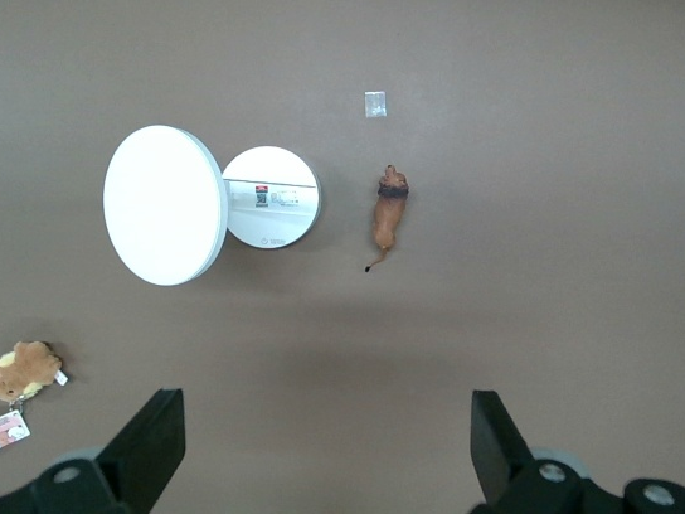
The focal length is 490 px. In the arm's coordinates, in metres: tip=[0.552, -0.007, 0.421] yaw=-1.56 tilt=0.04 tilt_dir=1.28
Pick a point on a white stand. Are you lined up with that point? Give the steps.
White stand: at (271, 197)
Going straight down, the gripper lands at: (365, 241)
Gap right in the picture ~ -0.107 m
Gap up in the picture ~ 0.056 m
Picture right, in the arm's axes = (cos(yaw), sin(yaw)) = (cos(-1.56), sin(-1.56)) = (0.011, -1.000)
Picture up, in the arm's axes = (-sin(yaw), cos(yaw)) = (1.000, 0.011)
Move = gap right * picture right + gap up * picture up = -0.107 * (0.011, -1.000) + 0.056 * (1.000, 0.011) = (0.055, 0.108) m
Goal = tip + move = (0.552, -0.007) + (0.055, 0.108) = (0.607, 0.101) m
Length of the move = sqrt(0.055**2 + 0.108**2) = 0.121 m
Lined up (within 0.02 m)? 0.121 >= 0.02, so no
